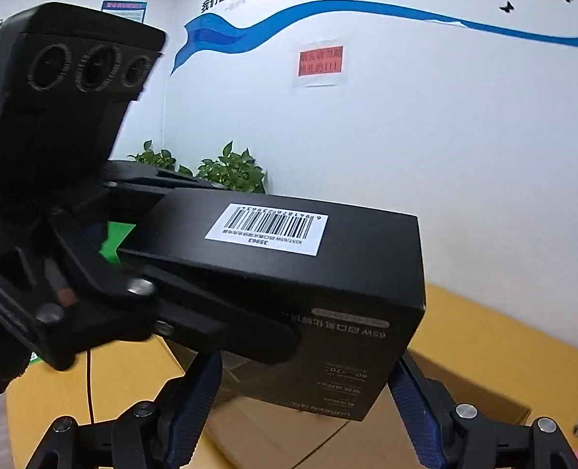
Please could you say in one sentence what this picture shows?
Black robotic-looking grippers are handling a black box with a barcode label over an open cardboard box on a table.
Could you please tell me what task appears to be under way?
Packing or unpacking a boxed product
What's the depth of the open cardboard box @ [356, 446] in this frame? (Unit: centimetres) No need to be exact. Say it as you would aloud.
thirty-six centimetres
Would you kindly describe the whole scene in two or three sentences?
A black gripper holds a black product box with a white barcode label, above an open brown cardboard box on a yellowish-brown table. Another black gripper with round lenses on it reaches in from the left. Behind them are green leafy plants and a white wall with a blue wavy stripe and a red sign.
How far from the camera would you say pixel [131, 377] is? (Unit: centimetres) No need to be exact. Say it as you would aloud.
forty-six centimetres
farther from camera: pixel [525, 251] than pixel [341, 258]? Yes or no?
yes
